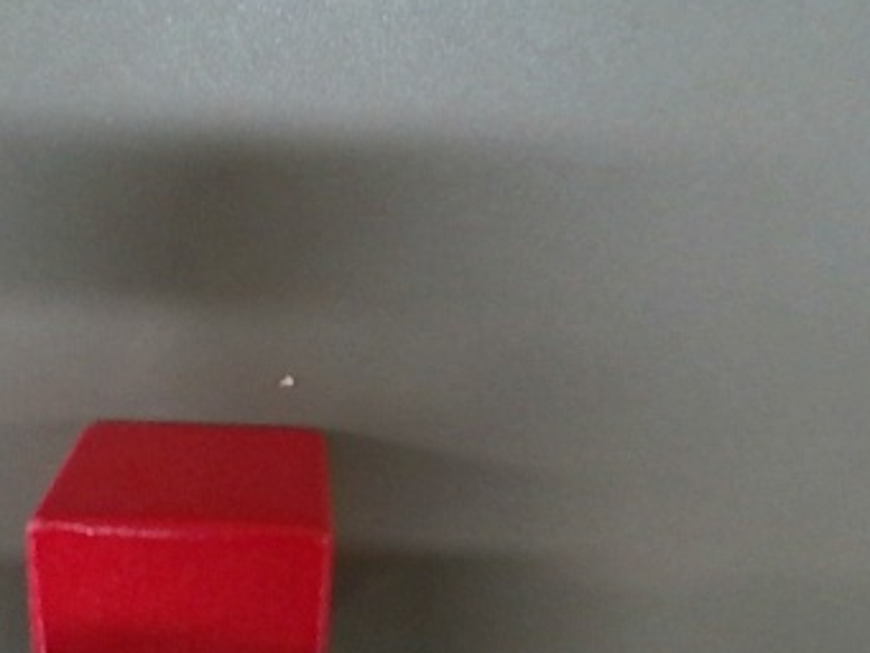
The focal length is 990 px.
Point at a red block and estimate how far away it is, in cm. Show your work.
Position in the image: (174, 536)
Opposite edges: (32, 593), (328, 600)
Apparent size = √((328 − 32)² + (600 − 593)²) = 296 px
Real size ≈ 4.8 cm
Depth = focal length × real size ÷ apparent size = 990 × 4.8 ÷ 296 = 16.1 cm
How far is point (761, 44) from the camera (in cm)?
17.8
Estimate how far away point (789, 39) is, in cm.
17.8
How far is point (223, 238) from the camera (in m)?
0.188
